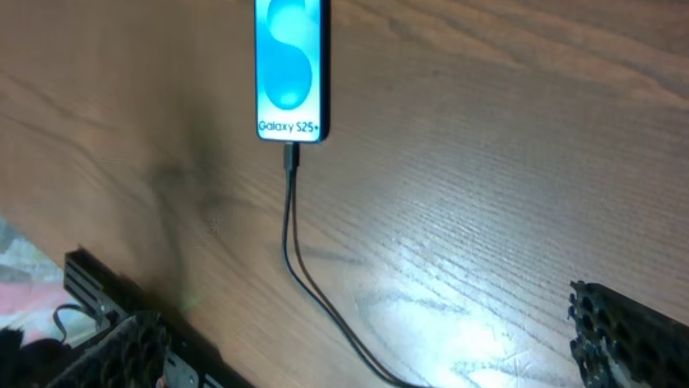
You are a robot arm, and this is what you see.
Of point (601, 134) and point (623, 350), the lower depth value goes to point (623, 350).
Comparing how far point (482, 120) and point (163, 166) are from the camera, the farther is point (163, 166).
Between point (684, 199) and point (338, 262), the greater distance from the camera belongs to point (338, 262).
